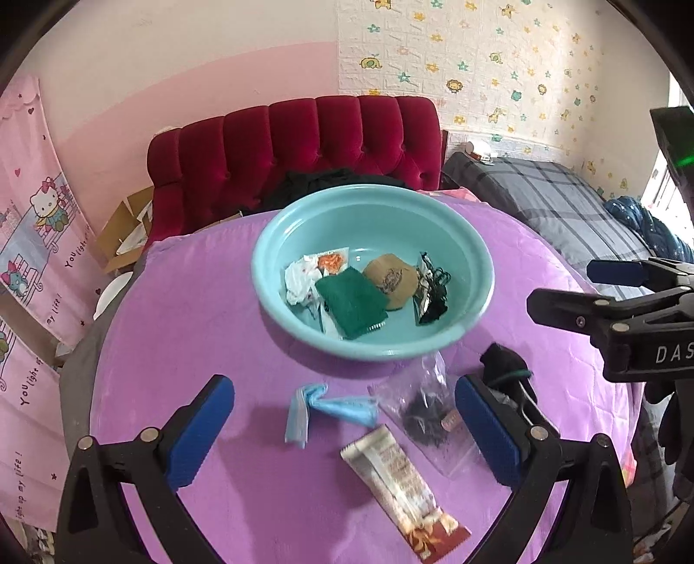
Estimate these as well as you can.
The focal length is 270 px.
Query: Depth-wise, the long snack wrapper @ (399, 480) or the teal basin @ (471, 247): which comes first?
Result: long snack wrapper
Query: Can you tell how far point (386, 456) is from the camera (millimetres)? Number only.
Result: 224
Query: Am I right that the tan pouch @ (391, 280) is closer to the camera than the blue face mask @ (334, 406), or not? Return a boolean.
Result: false
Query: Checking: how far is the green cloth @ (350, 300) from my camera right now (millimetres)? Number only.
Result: 302
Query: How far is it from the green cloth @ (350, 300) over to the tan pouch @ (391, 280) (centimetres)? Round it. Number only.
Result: 6
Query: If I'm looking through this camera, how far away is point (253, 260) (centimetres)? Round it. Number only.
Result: 27
